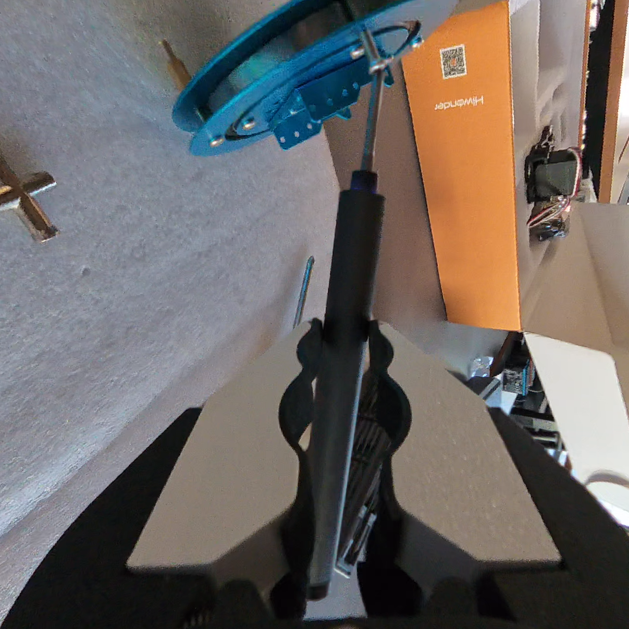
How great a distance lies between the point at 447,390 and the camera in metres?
0.096

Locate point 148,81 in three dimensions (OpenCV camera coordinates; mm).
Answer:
(-68, -96, 197)

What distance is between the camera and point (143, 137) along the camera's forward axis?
0.196 m

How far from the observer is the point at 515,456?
0.076 metres

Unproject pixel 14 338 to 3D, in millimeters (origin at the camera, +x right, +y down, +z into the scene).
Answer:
(-107, 11, 162)

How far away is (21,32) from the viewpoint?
16.3 cm

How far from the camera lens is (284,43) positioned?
0.129m

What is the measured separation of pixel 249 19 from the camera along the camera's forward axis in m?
0.237

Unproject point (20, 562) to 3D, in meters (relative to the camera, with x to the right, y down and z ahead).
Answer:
(-0.113, 0.097, 0.164)

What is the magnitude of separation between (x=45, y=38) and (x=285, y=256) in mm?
140

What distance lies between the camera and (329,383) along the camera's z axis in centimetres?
14.7

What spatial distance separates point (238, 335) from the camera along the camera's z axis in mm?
243

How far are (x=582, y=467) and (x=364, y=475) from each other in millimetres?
389

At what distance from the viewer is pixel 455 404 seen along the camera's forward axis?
9.1 cm
